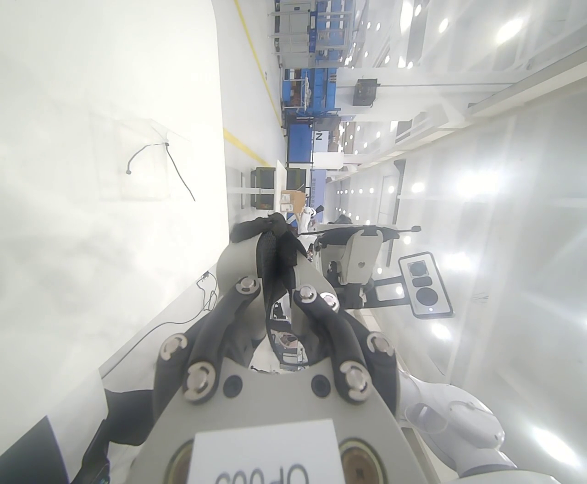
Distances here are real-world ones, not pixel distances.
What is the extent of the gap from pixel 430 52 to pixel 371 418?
6289 millimetres

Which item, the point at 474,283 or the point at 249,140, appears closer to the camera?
the point at 249,140

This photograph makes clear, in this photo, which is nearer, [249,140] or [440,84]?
[249,140]

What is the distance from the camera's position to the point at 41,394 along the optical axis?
0.184 meters

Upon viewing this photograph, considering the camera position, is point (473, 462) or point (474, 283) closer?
point (473, 462)

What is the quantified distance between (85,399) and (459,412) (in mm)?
861

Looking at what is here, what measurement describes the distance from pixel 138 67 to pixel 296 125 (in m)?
6.010

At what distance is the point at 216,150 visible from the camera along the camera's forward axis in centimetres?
51.4

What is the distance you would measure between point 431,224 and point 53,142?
549.5 cm

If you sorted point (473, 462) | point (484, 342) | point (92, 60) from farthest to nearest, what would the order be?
1. point (484, 342)
2. point (473, 462)
3. point (92, 60)

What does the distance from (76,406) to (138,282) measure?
50.5cm

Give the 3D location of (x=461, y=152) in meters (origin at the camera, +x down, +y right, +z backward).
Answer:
(-1.753, 3.565, -4.069)

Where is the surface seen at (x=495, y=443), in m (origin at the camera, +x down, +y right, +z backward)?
(0.367, 0.384, -0.368)

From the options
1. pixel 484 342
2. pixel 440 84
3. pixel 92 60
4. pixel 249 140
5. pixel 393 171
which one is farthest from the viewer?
pixel 393 171

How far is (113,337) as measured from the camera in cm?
25.3

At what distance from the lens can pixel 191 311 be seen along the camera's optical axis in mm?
1709

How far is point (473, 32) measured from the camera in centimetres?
358.8

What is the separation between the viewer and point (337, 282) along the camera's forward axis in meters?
0.245

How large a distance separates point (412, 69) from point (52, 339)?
20.205 feet

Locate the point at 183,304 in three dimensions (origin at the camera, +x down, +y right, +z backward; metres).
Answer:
(0.498, -0.770, -1.589)

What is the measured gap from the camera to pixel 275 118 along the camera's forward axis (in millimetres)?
4666

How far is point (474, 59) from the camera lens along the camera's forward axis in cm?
363.4

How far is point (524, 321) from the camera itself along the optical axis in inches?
116.84
